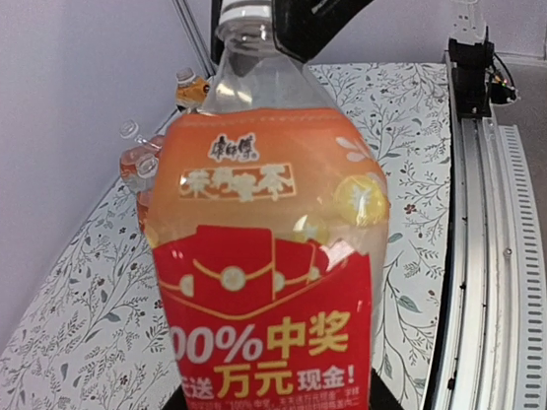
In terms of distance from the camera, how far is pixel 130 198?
2.221ft

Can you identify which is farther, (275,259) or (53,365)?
(53,365)

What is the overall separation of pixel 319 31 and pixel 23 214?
699mm

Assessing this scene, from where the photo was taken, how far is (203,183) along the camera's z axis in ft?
0.212

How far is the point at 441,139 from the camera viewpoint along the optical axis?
20.88 inches

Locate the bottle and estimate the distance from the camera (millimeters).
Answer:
(265, 260), 61 millimeters

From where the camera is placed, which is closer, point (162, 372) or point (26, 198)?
point (162, 372)

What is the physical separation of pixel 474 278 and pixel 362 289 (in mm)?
381

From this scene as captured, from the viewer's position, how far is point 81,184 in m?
0.681

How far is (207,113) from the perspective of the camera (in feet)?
0.252

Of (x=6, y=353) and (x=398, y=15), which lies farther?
(x=398, y=15)

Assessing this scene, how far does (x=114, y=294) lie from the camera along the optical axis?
50.9 cm

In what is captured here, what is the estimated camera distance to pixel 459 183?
0.456m

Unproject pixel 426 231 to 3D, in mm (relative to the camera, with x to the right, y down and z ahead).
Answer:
(208, 36, 425)

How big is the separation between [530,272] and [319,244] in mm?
420

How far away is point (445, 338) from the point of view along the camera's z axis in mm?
324

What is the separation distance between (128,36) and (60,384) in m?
0.792

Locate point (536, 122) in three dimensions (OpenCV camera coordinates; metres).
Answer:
(0.495, -0.152, 0.485)
